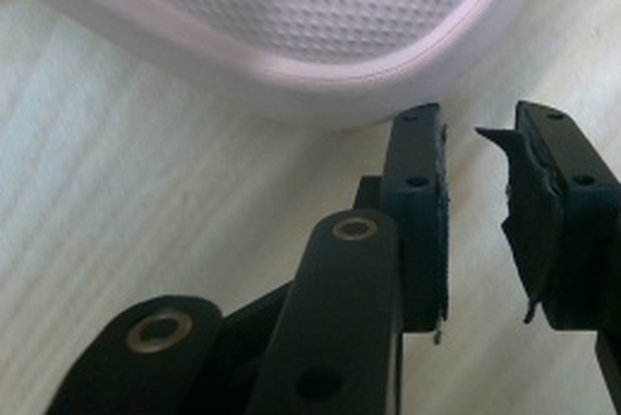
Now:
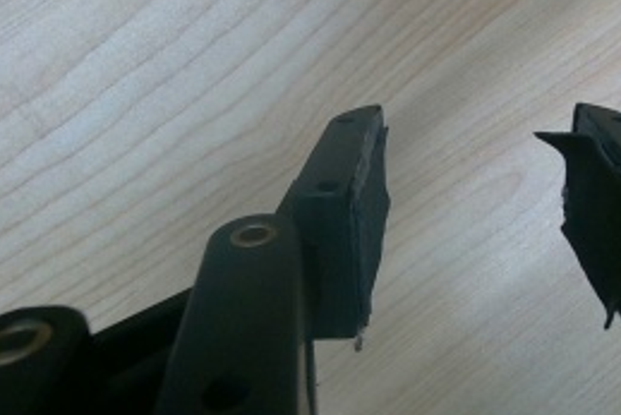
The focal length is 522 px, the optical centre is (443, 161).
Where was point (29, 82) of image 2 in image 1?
out of view
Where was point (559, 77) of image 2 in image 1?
hidden
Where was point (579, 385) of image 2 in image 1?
out of view
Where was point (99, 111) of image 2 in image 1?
out of view
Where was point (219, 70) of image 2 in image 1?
out of view
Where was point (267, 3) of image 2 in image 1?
out of view
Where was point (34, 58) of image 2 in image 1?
out of view
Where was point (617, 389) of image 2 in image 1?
out of view
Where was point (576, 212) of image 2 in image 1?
on the gripper
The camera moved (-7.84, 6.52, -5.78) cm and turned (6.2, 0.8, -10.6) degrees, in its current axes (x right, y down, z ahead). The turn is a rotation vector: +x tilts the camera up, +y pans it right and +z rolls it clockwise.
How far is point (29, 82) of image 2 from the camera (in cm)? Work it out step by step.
Same point in image 1: out of view, so can't triangulate
Depth ≈ 16.3 cm
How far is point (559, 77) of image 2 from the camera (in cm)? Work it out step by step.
Same point in image 1: hidden, so can't triangulate
Depth ≈ 18.5 cm
